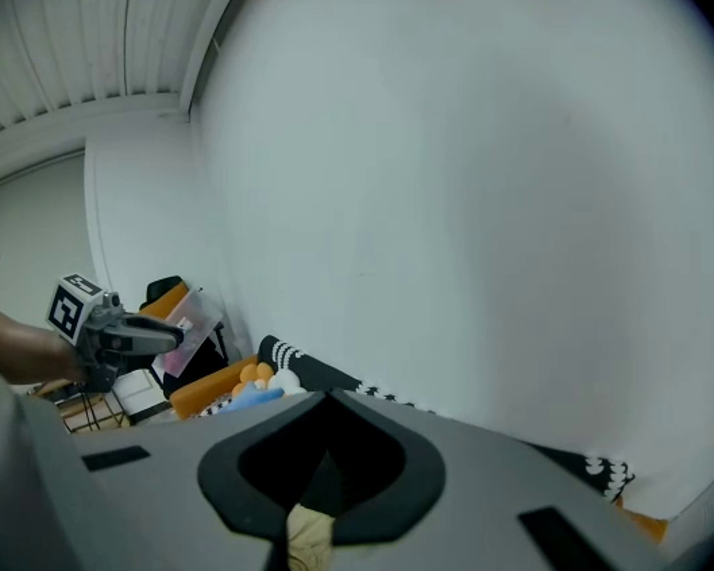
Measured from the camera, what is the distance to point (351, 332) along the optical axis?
0.638 metres

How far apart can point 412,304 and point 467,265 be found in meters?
0.154

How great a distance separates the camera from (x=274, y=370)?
39.50 inches

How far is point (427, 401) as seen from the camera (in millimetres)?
496

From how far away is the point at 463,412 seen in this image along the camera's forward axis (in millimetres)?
426

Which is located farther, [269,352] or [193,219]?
[193,219]

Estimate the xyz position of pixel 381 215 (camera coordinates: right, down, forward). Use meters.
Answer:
(0.058, -0.162, 0.459)

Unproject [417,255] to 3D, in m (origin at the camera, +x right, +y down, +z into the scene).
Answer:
(0.130, -0.063, 0.428)

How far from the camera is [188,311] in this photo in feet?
3.621

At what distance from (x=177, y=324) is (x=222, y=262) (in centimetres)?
73.2

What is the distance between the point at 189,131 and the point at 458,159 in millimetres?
2649

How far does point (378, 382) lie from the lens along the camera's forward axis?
0.608m

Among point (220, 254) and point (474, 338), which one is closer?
point (474, 338)

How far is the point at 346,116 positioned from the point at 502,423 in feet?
2.673

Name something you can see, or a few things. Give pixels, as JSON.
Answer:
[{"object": "shorts", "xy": [309, 535]}]

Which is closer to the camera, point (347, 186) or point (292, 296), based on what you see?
point (347, 186)

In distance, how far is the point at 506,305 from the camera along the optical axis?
0.328 meters

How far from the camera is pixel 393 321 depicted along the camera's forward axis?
51.7cm
